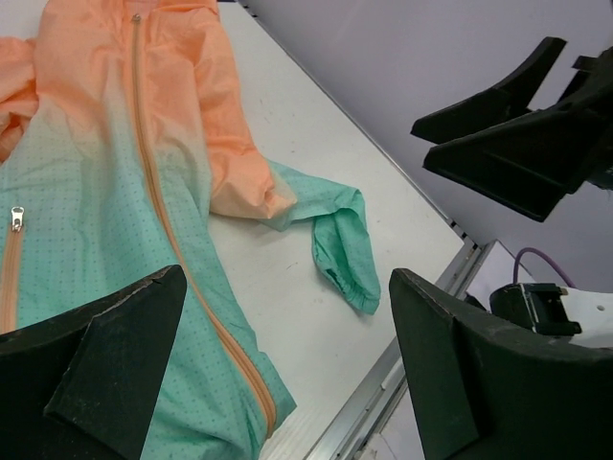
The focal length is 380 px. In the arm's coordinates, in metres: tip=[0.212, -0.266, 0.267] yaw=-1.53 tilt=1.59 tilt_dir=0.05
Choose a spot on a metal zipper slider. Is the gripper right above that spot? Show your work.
Metal zipper slider: at (17, 211)
Going straight down, the gripper lands at: (173, 403)
Offset right in the image ≈ -0.162 m
Offset up in the image ≈ 0.137 m
Image right, in the arm's axes = (cos(yaw), sin(yaw)) = (cos(-1.53), sin(-1.53)) = (0.041, -0.999)
Image up, in the arm's axes = (-sin(yaw), cos(yaw)) = (0.999, 0.041)
Move = offset right · image right + offset up · image up = -0.162 · (0.041, -0.999) + 0.137 · (0.999, 0.041) = (0.130, 0.167) m
Target = tip + move = (0.212, -0.266) + (0.130, 0.167) = (0.342, -0.099) m
Distance to move = √(0.130² + 0.167²) = 0.212 m
Lined up (within 0.02 m)? 0.212 ≥ 0.02, so no
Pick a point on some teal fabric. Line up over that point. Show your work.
Teal fabric: at (94, 237)
Going straight down, the gripper lands at: (173, 403)
Offset right in the image ≈ -0.099 m
Offset up in the image ≈ 0.134 m
Image right, in the arm's axes = (cos(yaw), sin(yaw)) = (cos(-1.53), sin(-1.53)) = (0.041, -0.999)
Image up, in the arm's axes = (-sin(yaw), cos(yaw)) = (0.999, 0.041)
Move = offset right · image right + offset up · image up = -0.099 · (0.041, -0.999) + 0.134 · (0.999, 0.041) = (0.130, 0.104) m
Target = tip + move = (0.212, -0.266) + (0.130, 0.104) = (0.342, -0.162) m
Distance to move = √(0.130² + 0.104²) = 0.166 m
Lined up already (within 0.02 m)? 0.166 ≥ 0.02, so no
